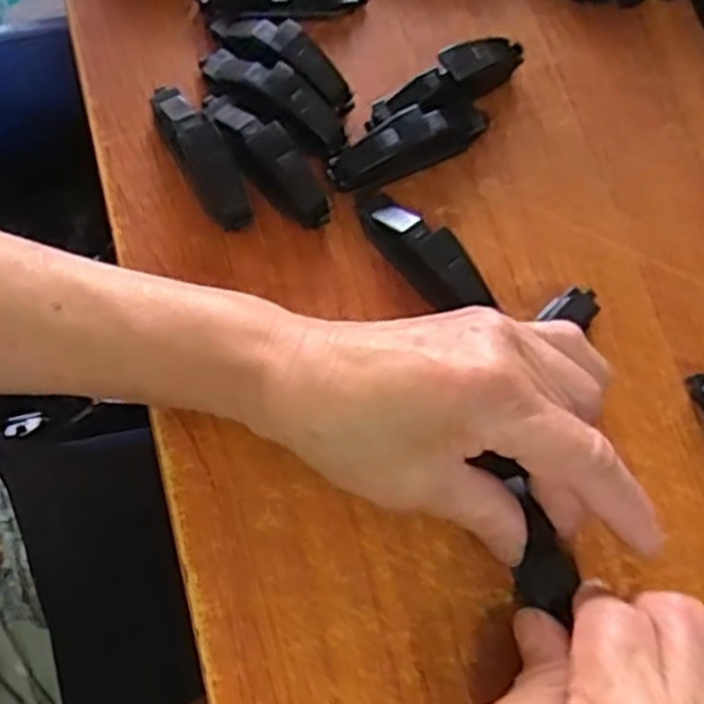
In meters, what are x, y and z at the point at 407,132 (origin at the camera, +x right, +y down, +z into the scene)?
(0.021, -0.095, 0.382)

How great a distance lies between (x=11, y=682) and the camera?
355 mm

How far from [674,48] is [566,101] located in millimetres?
65

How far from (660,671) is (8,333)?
25.3 centimetres

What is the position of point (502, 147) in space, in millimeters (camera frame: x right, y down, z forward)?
(66, -94, 412)

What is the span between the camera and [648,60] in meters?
0.447

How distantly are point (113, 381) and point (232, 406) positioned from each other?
48mm

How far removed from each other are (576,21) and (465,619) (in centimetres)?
30.2

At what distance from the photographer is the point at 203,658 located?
304 mm

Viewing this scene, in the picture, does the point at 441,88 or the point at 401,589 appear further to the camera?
the point at 441,88

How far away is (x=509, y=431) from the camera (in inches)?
11.09

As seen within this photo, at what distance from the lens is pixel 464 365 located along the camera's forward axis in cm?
28.4

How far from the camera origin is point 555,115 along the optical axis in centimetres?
42.7

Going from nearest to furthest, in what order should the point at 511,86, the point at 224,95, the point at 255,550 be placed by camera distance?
the point at 255,550
the point at 224,95
the point at 511,86

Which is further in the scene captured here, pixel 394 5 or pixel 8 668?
pixel 394 5

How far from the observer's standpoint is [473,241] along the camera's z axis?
1.290 ft

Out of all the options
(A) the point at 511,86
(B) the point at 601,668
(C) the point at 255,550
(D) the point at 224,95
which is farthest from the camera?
(A) the point at 511,86

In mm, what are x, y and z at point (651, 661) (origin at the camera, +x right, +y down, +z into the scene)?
(89, 95, 257)

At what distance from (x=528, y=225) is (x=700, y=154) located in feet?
0.313

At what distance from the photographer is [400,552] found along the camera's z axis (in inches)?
13.14

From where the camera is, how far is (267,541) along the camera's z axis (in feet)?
1.068

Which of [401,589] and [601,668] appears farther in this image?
[401,589]

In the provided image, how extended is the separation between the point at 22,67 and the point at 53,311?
528mm
